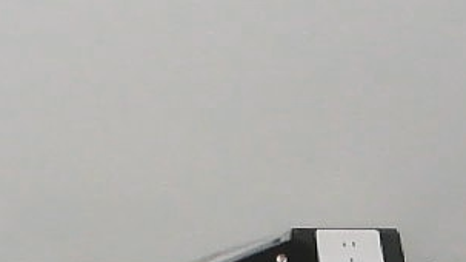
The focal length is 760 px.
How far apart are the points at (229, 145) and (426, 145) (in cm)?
26.1
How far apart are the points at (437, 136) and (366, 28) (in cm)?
17.7
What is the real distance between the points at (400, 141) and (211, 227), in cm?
27.6
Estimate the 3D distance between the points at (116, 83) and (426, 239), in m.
0.481
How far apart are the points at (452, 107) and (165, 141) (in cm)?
37.7
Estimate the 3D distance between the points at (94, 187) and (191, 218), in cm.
14.0
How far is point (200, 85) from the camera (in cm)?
96.7
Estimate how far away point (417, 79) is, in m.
0.964
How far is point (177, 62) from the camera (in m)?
0.954
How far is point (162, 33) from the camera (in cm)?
93.8
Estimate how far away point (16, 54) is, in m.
0.950
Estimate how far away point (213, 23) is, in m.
0.934
